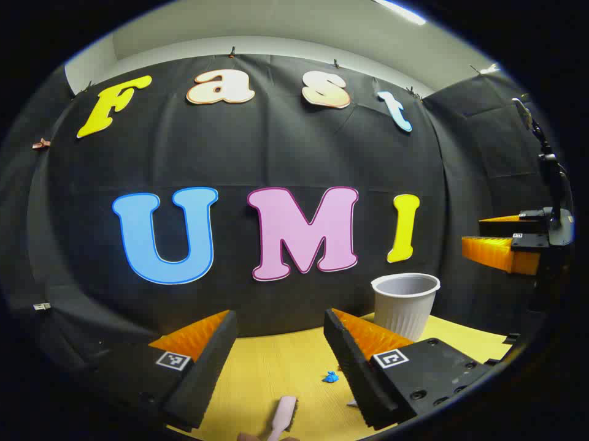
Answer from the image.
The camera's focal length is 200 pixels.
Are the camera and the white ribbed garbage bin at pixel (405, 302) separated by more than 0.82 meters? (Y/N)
N
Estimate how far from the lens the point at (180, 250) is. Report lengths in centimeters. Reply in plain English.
Measured from the camera, the point at (180, 250) is 44.1 centimeters away.
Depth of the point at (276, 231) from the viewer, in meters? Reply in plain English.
Relative to the camera, the point at (276, 231) sits at a depth of 0.529 meters.
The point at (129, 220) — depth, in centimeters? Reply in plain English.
The distance from the camera to the point at (129, 220) is 38.6 centimeters.
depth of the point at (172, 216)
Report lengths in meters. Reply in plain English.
The range from the camera to the point at (172, 216) is 0.433 meters.
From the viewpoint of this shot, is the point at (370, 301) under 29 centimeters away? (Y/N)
N
